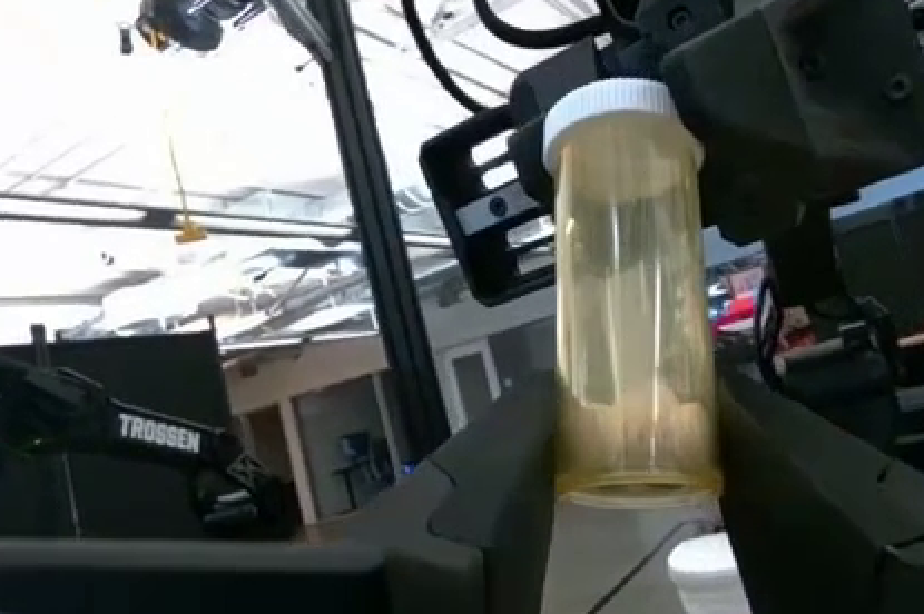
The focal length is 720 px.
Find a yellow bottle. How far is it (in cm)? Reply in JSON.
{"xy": [637, 450], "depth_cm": 9.2}
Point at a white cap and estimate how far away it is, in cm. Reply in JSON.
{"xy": [624, 94], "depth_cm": 11.8}
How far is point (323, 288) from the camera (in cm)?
522.0
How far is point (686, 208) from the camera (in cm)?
11.2
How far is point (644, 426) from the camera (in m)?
0.093
